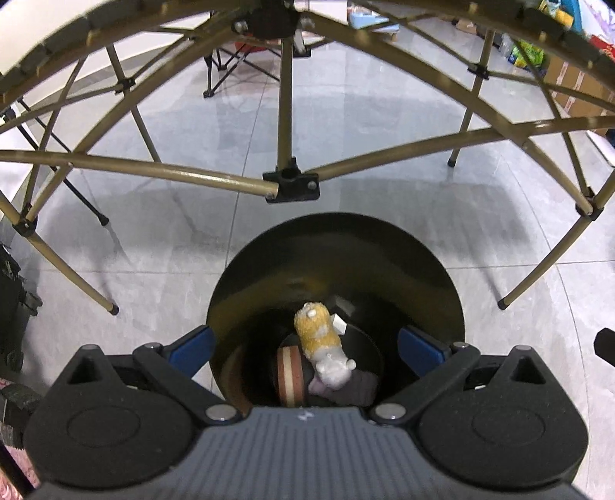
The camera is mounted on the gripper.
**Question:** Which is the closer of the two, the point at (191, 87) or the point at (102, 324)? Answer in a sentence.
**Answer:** Checking the point at (191, 87) against the point at (102, 324), the one with less depth is the point at (102, 324).

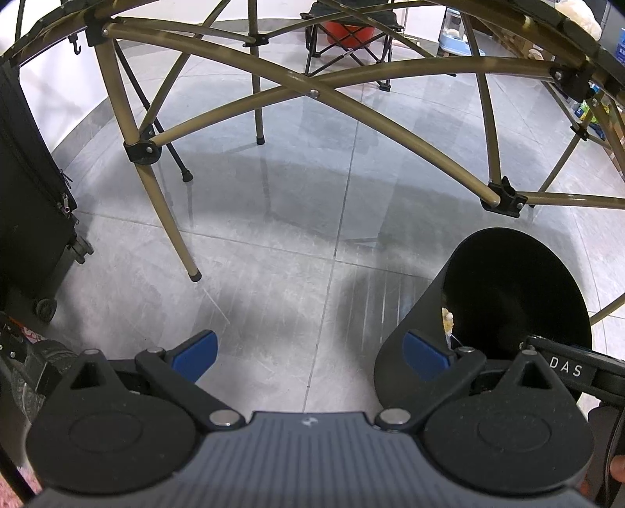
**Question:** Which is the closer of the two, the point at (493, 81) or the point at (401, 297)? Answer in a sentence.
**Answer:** Checking the point at (493, 81) against the point at (401, 297), the one with less depth is the point at (401, 297).

